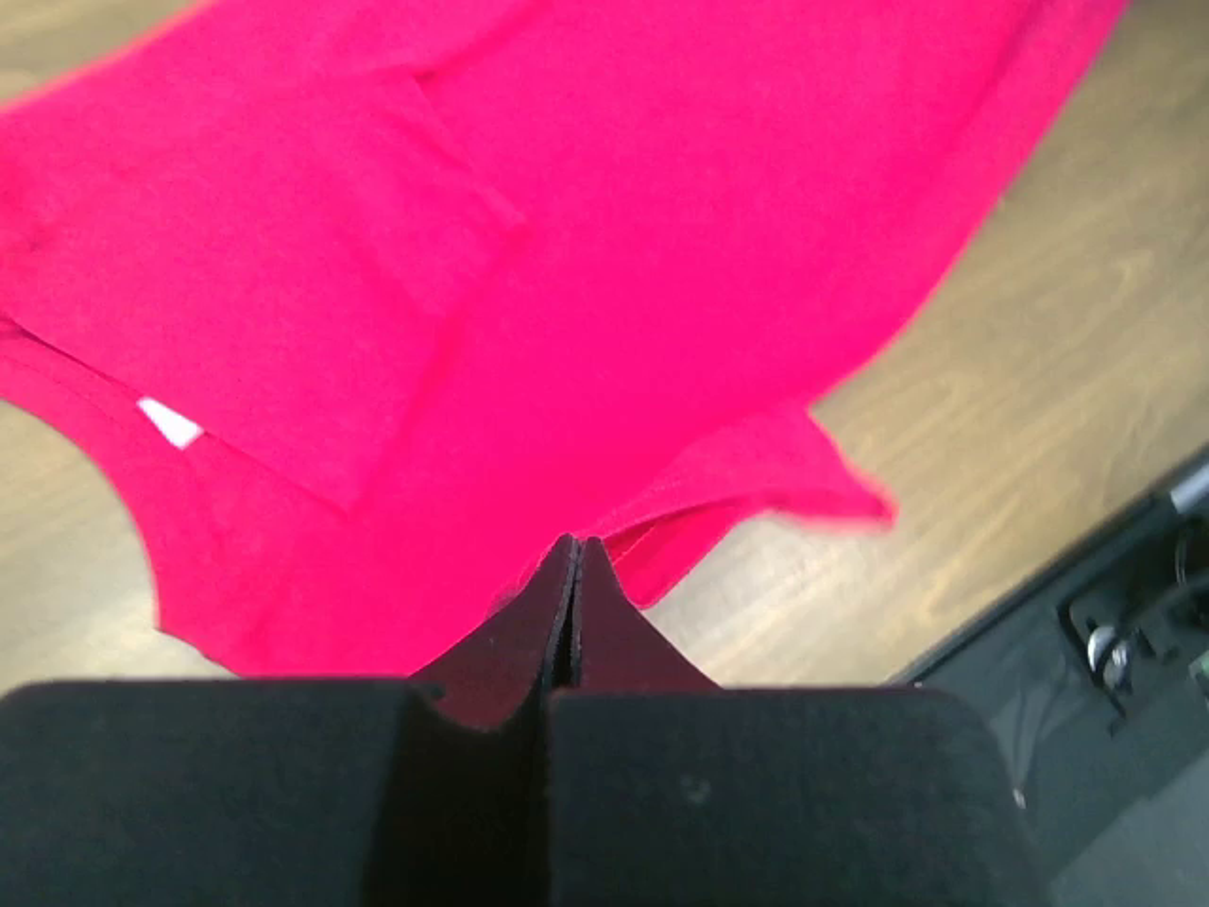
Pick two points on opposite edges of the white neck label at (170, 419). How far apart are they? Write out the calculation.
Physical span ≈ 2.7 cm
Edges: (148, 397), (192, 441)
Span in pixels = √((192 − 148)² + (441 − 397)²) = 62 px
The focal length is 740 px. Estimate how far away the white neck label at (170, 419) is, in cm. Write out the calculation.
Depth = focal length × physical span ÷ span in pixels = 740 × 2.7 ÷ 62 = 32.2 cm
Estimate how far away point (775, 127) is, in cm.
41.3
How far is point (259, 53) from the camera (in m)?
0.35
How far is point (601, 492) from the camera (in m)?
0.36
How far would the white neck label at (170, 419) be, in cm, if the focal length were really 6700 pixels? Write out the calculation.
Depth = focal length × physical span ÷ span in pixels = 6700 × 2.7 ÷ 62 = 291.8 cm
